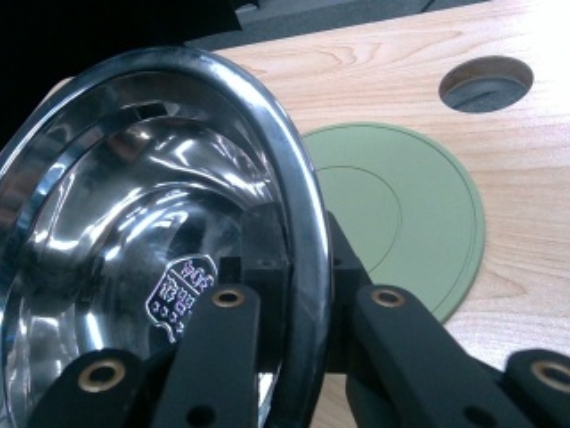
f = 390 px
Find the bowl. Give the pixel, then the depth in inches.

(132,268), 5 in

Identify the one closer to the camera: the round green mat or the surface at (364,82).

the round green mat

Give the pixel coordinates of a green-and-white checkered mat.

I don't see the green-and-white checkered mat anywhere in the frame.

